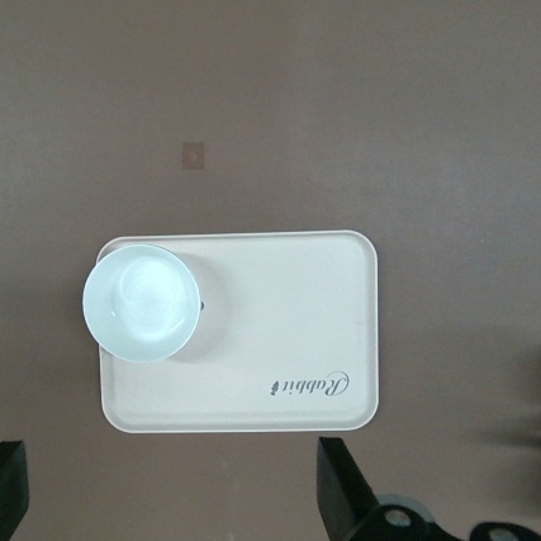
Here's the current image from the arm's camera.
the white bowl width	118 millimetres
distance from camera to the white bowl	531 millimetres
